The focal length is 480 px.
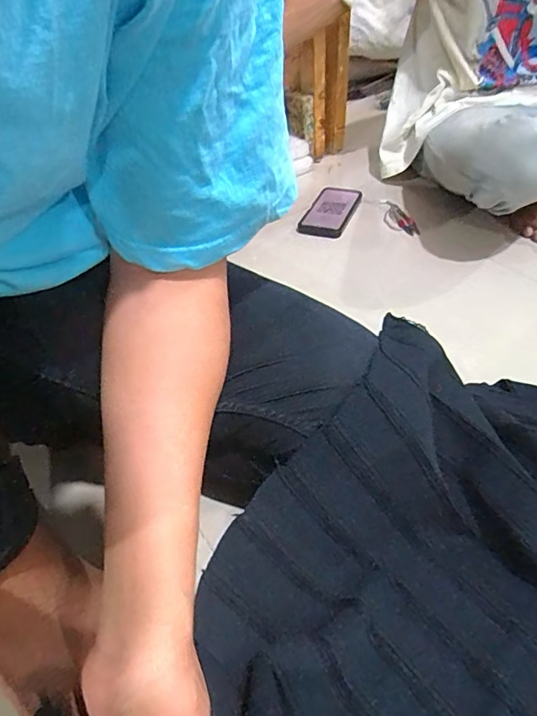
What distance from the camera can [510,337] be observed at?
0.82m

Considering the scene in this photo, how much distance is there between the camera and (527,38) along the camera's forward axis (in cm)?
77.7

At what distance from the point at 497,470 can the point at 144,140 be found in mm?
380

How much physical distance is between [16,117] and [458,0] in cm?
83.6

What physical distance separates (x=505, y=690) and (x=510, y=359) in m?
0.59

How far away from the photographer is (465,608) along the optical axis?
0.39m

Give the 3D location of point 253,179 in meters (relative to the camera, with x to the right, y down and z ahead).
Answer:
(-0.009, -0.115, 0.310)

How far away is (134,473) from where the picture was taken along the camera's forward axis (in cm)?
31.1

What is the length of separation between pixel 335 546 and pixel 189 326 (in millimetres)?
218

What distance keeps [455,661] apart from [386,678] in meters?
0.06

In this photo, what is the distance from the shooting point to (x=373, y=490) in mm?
388

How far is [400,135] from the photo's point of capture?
2.975 ft

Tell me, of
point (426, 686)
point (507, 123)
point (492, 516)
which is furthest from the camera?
point (507, 123)

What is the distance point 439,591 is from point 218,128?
38.8 cm

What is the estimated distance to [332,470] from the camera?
0.37 metres

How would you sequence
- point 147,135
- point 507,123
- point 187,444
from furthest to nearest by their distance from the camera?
point 507,123
point 187,444
point 147,135

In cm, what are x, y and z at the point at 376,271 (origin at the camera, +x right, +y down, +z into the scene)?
(25.9, -20.6, 114.3)

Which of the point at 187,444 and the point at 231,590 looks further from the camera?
the point at 231,590

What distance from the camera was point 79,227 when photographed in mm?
337

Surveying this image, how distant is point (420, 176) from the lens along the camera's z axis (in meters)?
0.93

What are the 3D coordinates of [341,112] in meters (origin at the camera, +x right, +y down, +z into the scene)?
(0.150, -0.508, 0.988)

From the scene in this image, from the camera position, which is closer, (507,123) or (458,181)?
(507,123)

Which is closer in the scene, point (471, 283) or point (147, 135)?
point (147, 135)
